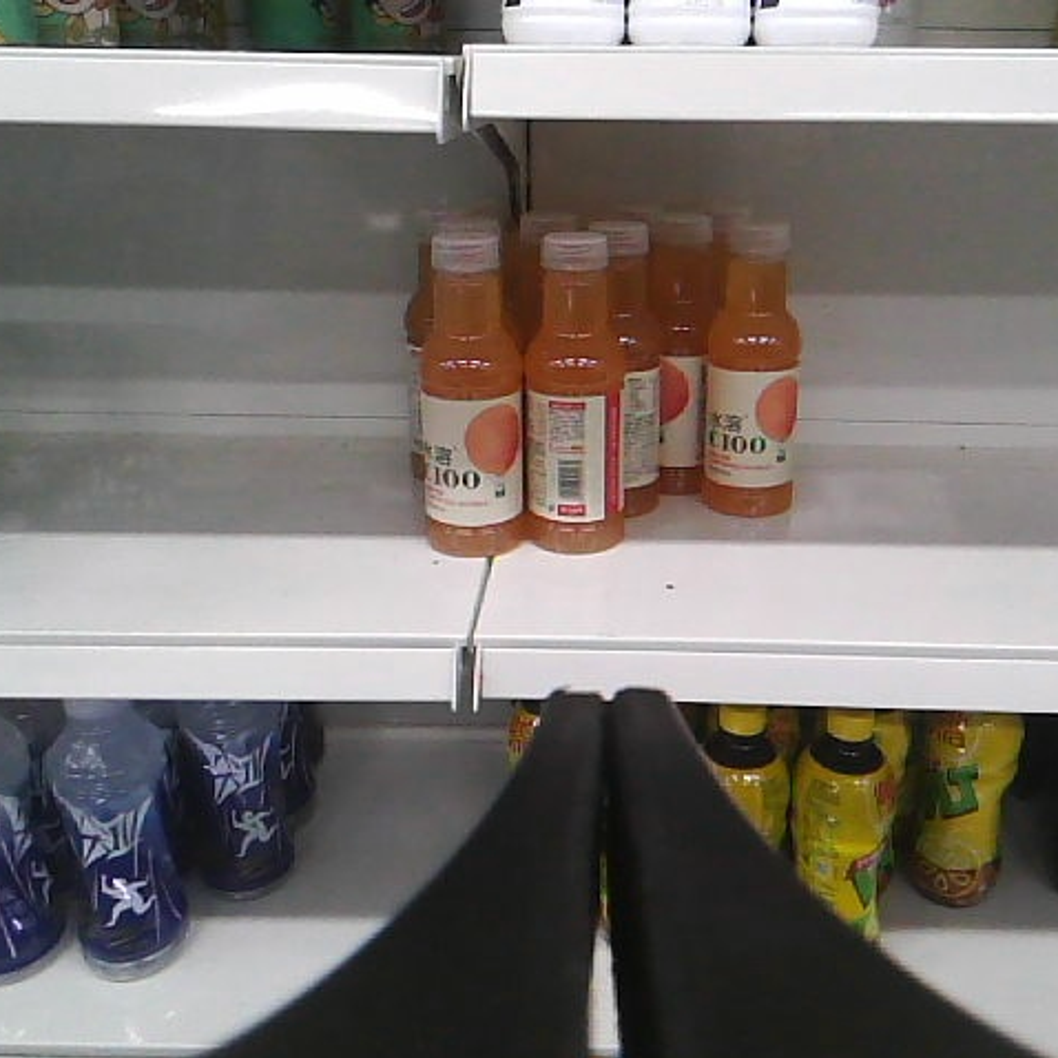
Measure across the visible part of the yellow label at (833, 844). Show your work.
True size ≈ 5.5 cm
Opposite edges: (796, 843), (882, 847)
Size in the image = √((882 - 796)² + (847 - 843)²) = 86 px
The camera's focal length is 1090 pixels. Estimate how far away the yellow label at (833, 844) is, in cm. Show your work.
Distance = focal length × true size / size in the image = 1090 × 5.5 / 86 = 69.7 cm
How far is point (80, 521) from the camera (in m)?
0.738
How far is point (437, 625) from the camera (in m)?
0.614
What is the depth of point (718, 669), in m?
0.594
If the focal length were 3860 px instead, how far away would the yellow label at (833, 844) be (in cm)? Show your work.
Distance = focal length × true size / size in the image = 3860 × 5.5 / 86 = 246.9 cm
